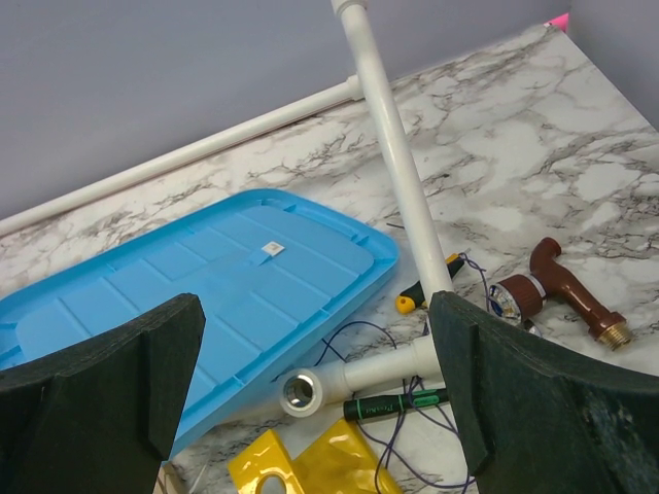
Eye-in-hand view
| end effector tip to the blue lid seen at column 278, row 267 distance (millimetres) | 255 |
| the green pen seen at column 362, row 409 lateral side relative to the gripper | right |
| TCP advance needed to reach the green pen seen at column 362, row 409 (millimetres) | 33 |
